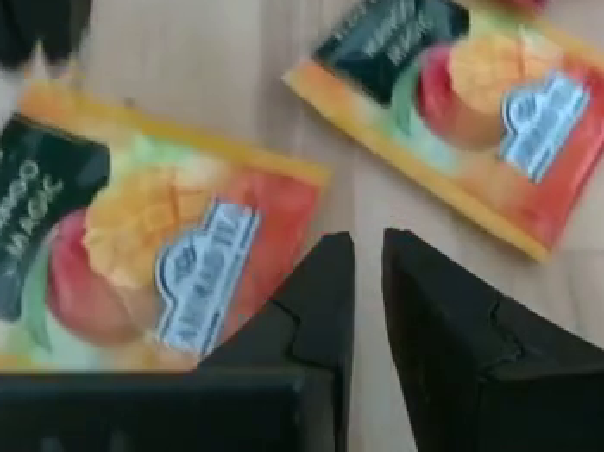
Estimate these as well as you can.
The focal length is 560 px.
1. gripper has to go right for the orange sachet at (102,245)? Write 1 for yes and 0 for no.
0
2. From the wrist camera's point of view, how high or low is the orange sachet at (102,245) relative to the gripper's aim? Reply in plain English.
A correction of 8 mm down.
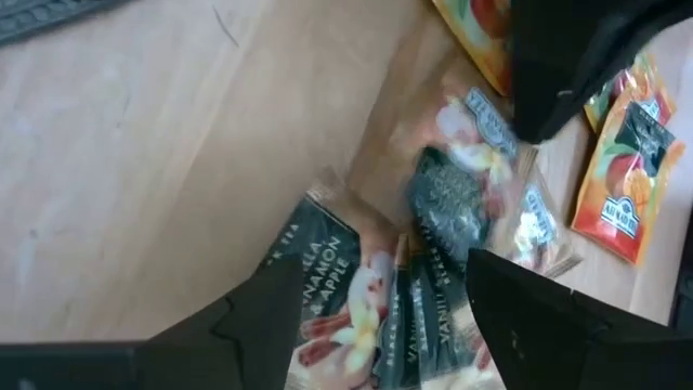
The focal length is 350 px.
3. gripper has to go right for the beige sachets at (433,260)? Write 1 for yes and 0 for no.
1
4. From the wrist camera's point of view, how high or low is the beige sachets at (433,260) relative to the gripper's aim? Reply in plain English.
A correction of 10 mm down.
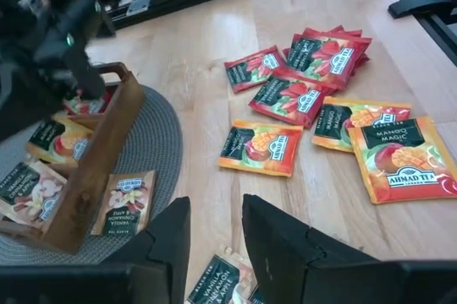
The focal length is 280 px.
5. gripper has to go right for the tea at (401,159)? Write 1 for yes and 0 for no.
1
